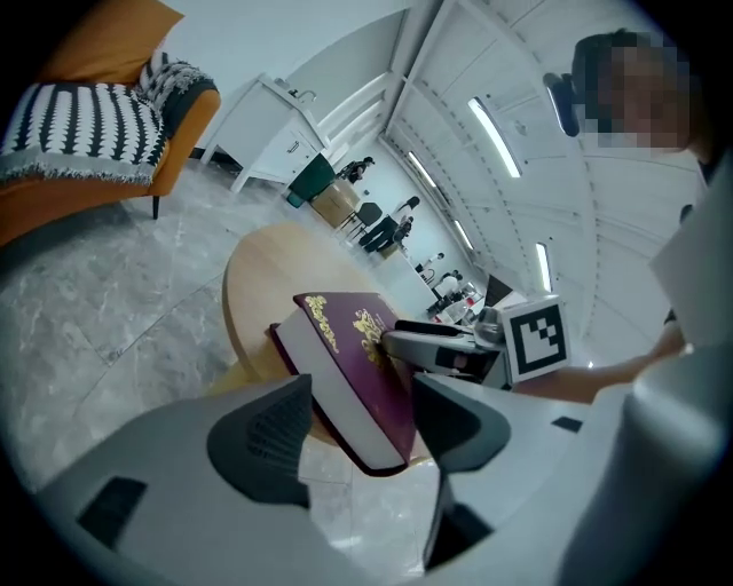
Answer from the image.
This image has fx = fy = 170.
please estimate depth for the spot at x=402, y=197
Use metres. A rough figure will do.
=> 4.88 metres
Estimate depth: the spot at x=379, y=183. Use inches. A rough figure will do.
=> 185 inches
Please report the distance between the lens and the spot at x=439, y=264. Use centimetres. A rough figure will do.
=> 524 centimetres
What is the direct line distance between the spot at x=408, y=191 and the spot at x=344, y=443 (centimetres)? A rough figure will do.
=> 588 centimetres
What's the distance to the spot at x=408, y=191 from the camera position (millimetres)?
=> 4807 millimetres
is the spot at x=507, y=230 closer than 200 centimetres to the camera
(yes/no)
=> No
